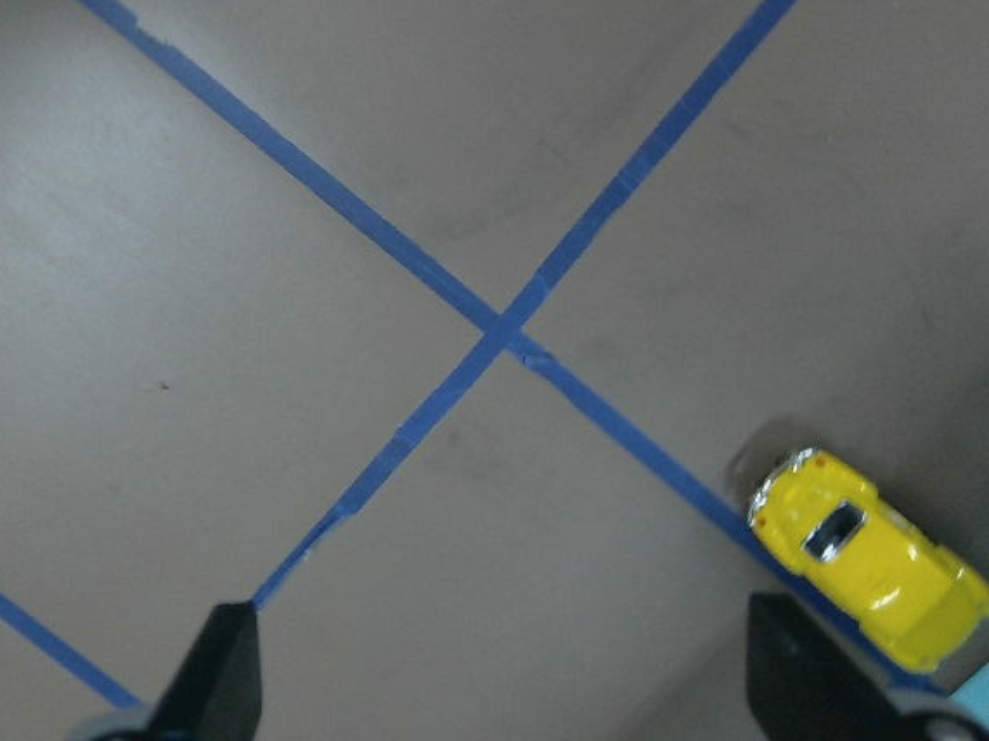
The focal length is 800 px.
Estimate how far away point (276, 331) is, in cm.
33.4
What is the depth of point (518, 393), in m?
0.335
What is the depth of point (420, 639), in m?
0.356
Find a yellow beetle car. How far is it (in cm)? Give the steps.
Pixel: (917, 601)
Opposite edges: (831, 600), (901, 518)
Size in the image = sqrt((901 - 831)^2 + (600 - 518)^2) = 108 px
Physical size ≈ 4.2 cm
Depth = focal length * physical size / size in the image = 800 * 4.2 / 108 = 31.1 cm
